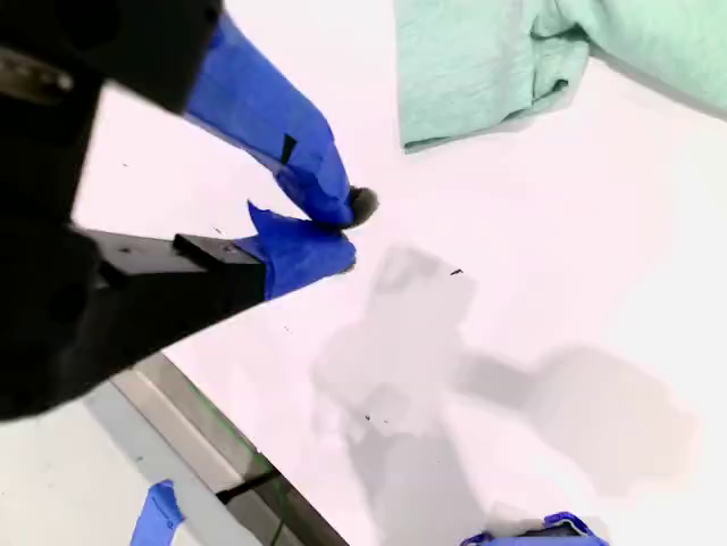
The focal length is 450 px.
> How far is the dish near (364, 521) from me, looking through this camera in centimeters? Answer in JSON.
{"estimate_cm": null}
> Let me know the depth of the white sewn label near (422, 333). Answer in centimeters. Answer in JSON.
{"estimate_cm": null}
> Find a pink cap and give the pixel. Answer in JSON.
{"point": null}
